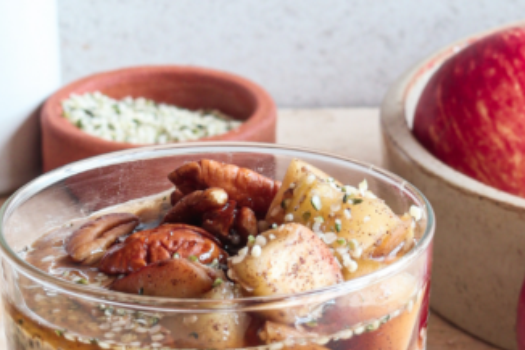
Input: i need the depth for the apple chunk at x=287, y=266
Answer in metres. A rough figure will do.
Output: About 0.35 m
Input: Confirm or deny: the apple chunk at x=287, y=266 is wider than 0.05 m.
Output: No
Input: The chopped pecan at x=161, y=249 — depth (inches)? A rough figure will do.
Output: About 15 in
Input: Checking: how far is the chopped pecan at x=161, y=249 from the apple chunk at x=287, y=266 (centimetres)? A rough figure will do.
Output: About 3 cm
